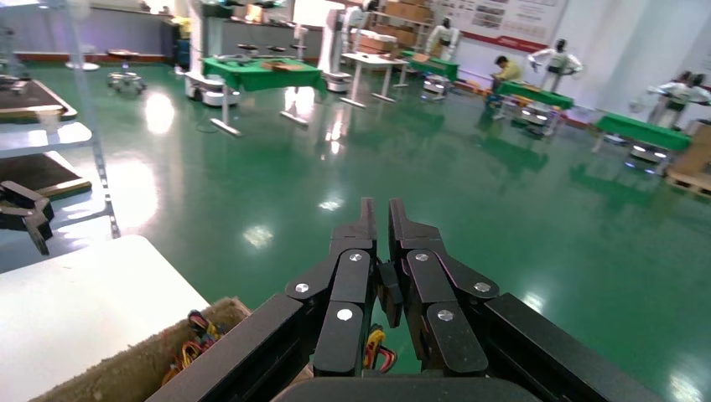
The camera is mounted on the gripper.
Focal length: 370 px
How far into the scene is the spot at pixel column 420, row 214, counting from the camera?
A. 2.2 m
B. 1.5 m
C. 3.1 m
D. 4.5 m
C
How far into the scene is the spot at pixel column 651, row 179, counting from the camera?
A. 2.6 m
B. 5.3 m
B
How far into the scene is the spot at pixel column 251, row 268, counting from the camera?
A. 1.0 m
B. 2.2 m
C. 4.6 m
D. 0.5 m
B
How far into the scene is the spot at pixel column 65, row 82, counting from the camera?
A. 3.0 m
B. 4.4 m
B
How far into the scene is the spot at pixel column 470, row 21, counting from the camera?
A. 7.9 m
B. 13.8 m
A
